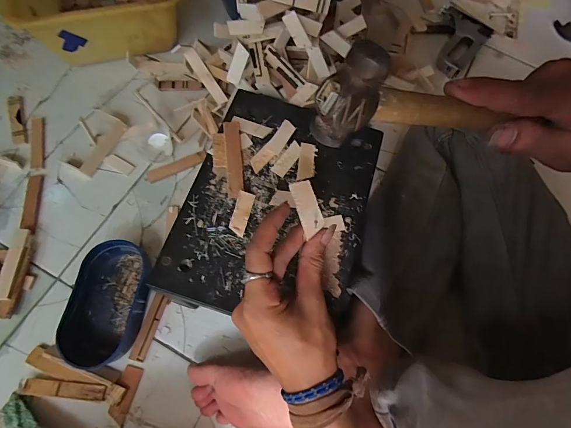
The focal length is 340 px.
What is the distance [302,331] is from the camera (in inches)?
10.26

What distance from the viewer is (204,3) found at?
0.71 meters

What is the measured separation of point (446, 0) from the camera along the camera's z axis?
75.9cm

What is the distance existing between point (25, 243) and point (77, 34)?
329 millimetres

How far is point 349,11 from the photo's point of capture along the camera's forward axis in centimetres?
53.8

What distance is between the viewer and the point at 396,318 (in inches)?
15.26

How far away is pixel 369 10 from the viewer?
0.69 metres

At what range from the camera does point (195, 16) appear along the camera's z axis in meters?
0.71

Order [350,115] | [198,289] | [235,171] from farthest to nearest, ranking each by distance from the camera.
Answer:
[235,171] → [198,289] → [350,115]

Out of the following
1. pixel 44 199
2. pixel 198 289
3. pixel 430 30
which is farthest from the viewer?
pixel 430 30

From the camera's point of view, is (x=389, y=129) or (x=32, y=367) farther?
(x=389, y=129)

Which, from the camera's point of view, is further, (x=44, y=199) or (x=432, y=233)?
(x=44, y=199)

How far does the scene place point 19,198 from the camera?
51.9cm

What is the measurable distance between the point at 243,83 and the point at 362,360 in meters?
0.39

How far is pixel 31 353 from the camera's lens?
1.428 feet

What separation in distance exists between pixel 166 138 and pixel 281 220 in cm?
36.4

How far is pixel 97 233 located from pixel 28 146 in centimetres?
19.1

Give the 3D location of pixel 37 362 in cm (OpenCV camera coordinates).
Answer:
(-31.1, 18.7, 43.1)

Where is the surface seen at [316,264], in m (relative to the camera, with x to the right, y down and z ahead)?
(0.026, 0.042, 0.289)

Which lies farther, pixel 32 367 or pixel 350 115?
pixel 32 367

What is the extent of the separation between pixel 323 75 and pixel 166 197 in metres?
0.30

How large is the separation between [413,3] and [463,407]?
0.81 metres

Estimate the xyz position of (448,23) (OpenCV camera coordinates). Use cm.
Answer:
(33.2, -38.9, 70.2)
